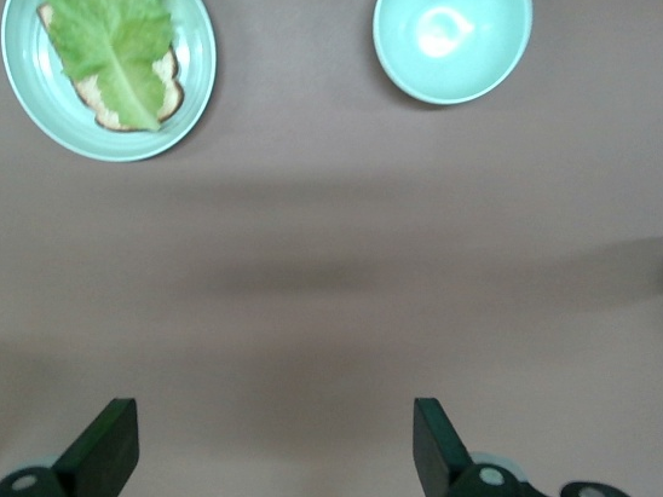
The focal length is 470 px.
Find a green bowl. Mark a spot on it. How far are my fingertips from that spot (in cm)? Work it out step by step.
Where the fingertips would meet: at (276, 408), depth ~ 16.4 cm
Green bowl: at (454, 13), depth ~ 43.5 cm
Forward = object depth - fingertip depth = 43.5 - 16.4 = 27.1 cm
Right of the fingertips ~ 14.8 cm
Down from the fingertips ~ -26.5 cm
Total distance = sqrt(forward**2 + right**2 + down**2) = sqrt(27.1**2 + 14.8**2 + (-26.5)**2) = 40.7 cm
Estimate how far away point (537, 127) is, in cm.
47.5
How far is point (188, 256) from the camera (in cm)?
51.1
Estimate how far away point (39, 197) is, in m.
0.493
